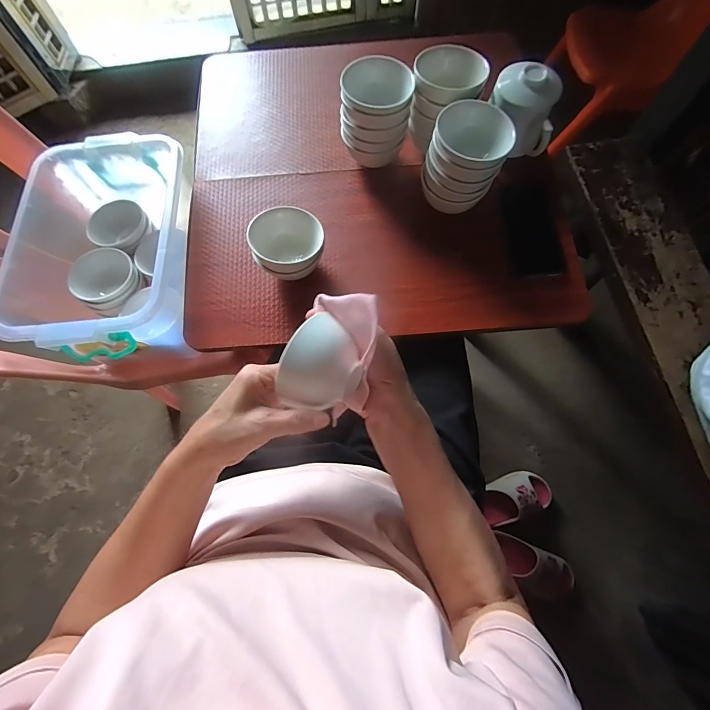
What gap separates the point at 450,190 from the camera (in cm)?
50.8

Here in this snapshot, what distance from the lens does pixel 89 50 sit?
1262 millimetres

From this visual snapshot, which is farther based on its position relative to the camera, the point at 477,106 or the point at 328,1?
the point at 328,1

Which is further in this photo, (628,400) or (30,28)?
(30,28)

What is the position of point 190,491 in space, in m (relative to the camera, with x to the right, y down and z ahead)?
(-0.145, 0.120, 0.329)

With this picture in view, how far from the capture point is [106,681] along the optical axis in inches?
7.80

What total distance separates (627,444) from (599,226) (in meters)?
0.571

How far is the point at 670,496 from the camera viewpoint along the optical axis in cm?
79.6

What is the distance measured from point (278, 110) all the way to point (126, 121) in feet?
3.415

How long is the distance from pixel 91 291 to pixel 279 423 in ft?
1.615

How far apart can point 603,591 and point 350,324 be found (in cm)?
101.7

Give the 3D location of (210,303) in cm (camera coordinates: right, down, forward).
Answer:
(-20.9, -7.4, 53.9)

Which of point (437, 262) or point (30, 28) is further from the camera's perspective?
point (30, 28)

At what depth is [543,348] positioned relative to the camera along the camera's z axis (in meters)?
1.005

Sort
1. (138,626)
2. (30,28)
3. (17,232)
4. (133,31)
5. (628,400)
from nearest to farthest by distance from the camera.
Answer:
(138,626)
(17,232)
(628,400)
(30,28)
(133,31)

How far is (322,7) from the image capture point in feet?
3.943

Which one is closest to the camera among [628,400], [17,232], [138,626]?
[138,626]

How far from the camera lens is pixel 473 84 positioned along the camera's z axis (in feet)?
1.631

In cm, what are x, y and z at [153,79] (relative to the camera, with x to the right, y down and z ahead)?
(-70.9, -96.9, 131.1)

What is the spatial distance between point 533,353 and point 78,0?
7.096 feet

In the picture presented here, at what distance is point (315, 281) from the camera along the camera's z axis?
0.546m

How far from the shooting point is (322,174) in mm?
602

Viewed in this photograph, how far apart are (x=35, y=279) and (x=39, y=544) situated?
2.314 feet
